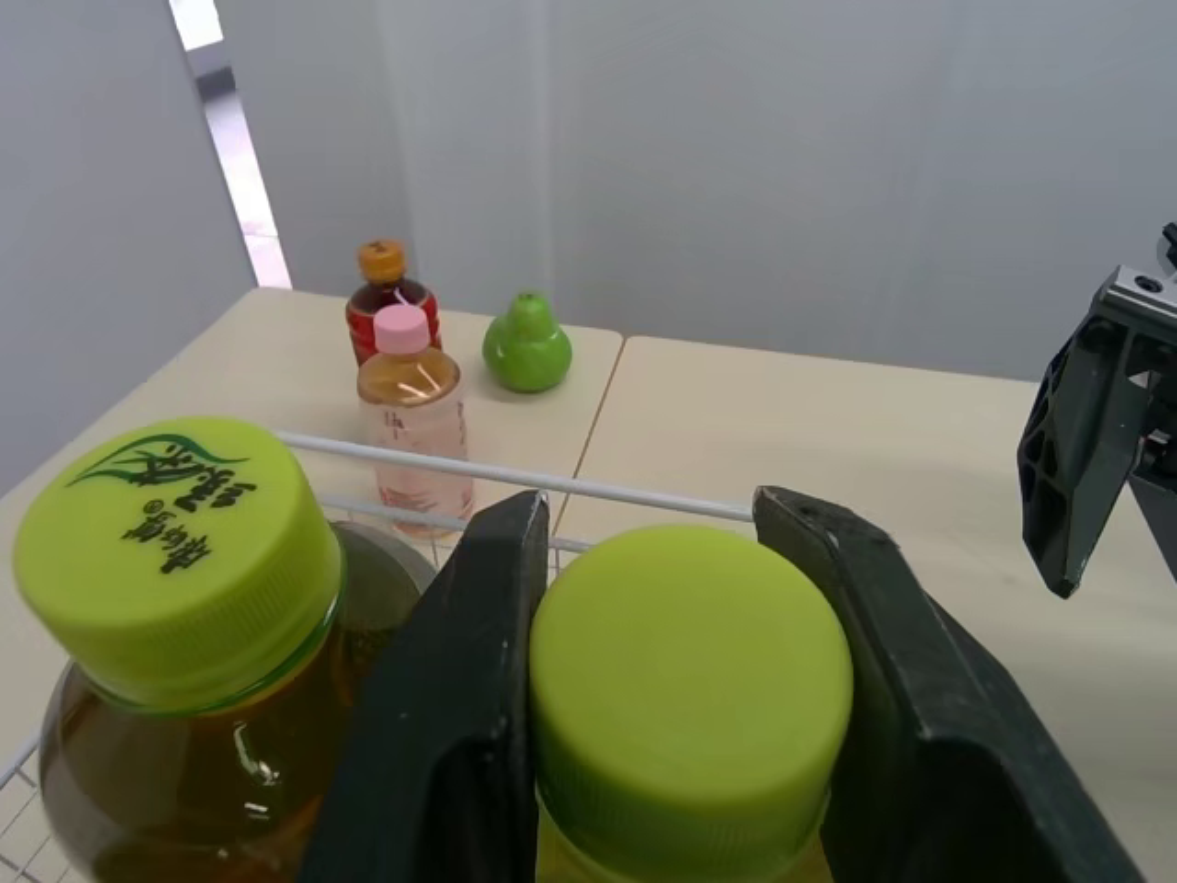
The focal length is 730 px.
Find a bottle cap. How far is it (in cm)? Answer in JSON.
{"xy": [177, 560], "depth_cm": 7.3}
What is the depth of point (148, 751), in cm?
9.0
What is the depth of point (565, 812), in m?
0.067
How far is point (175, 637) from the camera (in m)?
0.071
